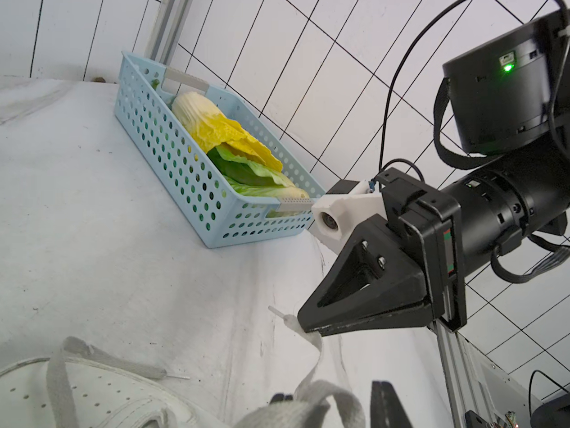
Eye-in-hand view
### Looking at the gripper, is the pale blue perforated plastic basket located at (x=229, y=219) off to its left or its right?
Left.

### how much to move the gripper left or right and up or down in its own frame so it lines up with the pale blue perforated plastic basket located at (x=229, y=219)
Left 9.3 cm, down 5.0 cm.

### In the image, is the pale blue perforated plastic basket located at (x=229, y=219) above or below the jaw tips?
Above.

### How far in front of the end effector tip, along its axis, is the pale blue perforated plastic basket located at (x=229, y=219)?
23.8 cm.

